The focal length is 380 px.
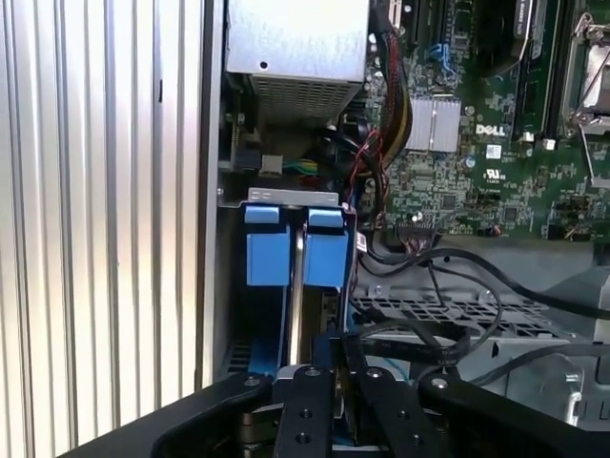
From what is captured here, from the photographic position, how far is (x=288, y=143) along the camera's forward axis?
30.6cm

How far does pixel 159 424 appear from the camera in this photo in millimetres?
80

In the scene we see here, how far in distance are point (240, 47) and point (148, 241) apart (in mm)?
224

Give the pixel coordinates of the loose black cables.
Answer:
(429, 329)

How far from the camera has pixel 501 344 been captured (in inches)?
10.29

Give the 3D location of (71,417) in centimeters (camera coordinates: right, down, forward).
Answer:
(-21.8, 17.1, 34.9)

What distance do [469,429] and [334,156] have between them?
0.220 metres

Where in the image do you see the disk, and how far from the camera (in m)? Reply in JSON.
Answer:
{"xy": [297, 287], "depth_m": 0.198}

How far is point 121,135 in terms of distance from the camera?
0.324 m

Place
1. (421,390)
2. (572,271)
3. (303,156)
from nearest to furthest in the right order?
(421,390) < (303,156) < (572,271)

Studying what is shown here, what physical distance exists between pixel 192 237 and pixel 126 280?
0.234 feet

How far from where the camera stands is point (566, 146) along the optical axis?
329mm

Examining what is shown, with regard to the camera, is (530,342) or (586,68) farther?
(586,68)

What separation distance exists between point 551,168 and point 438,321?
17.5 centimetres

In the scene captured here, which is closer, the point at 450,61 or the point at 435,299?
the point at 450,61

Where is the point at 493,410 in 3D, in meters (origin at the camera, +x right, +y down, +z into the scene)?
(0.042, 0.039, 0.083)

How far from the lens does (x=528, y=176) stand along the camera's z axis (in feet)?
1.086

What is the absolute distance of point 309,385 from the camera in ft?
0.316

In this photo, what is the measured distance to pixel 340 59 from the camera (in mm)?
170
